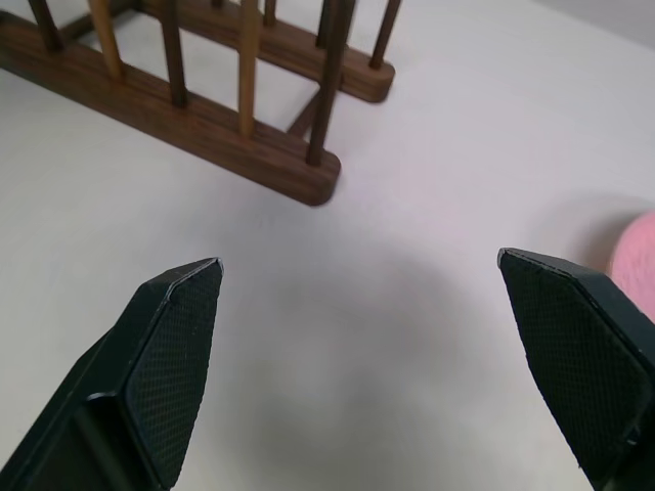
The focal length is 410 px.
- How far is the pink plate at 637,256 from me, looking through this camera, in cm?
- 20.7 centimeters
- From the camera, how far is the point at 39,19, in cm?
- 20.3 centimeters
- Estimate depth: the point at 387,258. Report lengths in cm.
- 19.3 centimeters
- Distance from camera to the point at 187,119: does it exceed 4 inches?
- yes
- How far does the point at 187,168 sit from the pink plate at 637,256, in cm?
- 23.6 centimeters
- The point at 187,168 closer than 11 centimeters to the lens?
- no
